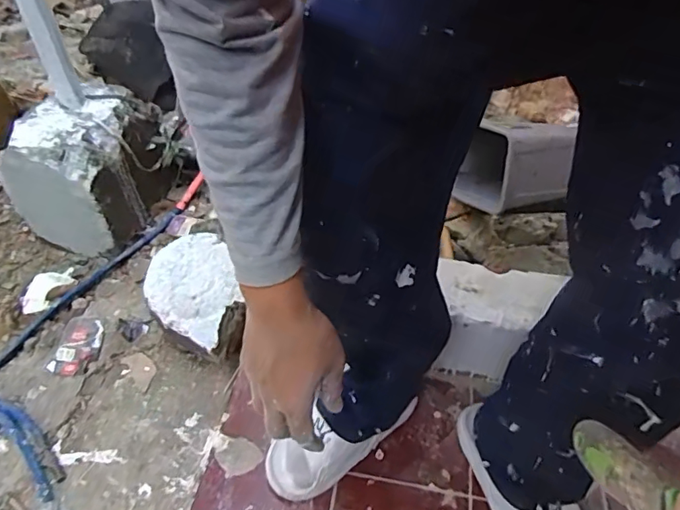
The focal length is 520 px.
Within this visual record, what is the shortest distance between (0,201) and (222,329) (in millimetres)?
787

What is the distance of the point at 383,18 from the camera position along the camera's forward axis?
14.76 inches

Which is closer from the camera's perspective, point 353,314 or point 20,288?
point 353,314

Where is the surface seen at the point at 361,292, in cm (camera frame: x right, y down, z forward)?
(2.2, 3.9, 53.4)

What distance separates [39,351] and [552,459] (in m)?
0.897

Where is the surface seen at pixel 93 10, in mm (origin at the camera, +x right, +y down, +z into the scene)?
(-883, -877, 1861)

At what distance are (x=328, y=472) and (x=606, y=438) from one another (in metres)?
0.522

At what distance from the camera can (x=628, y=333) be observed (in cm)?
46.0

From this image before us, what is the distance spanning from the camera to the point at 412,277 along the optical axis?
1.940ft

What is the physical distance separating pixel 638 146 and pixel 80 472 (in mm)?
882

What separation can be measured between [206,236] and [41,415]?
0.414 metres

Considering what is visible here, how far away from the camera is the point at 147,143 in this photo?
114.9 cm

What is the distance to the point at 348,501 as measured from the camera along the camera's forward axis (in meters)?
0.775

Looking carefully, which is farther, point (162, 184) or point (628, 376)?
point (162, 184)

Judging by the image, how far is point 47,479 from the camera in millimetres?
809

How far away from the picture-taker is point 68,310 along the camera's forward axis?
1.035 m

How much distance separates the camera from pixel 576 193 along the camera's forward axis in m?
0.513

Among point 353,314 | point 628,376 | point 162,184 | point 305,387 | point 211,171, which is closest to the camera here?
point 211,171

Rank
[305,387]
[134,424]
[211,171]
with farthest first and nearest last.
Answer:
1. [134,424]
2. [305,387]
3. [211,171]

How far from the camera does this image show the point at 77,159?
988 millimetres

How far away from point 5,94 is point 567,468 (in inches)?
61.67

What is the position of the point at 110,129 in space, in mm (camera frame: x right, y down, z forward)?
(-462, -252, 1044)

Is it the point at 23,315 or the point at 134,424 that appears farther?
the point at 23,315
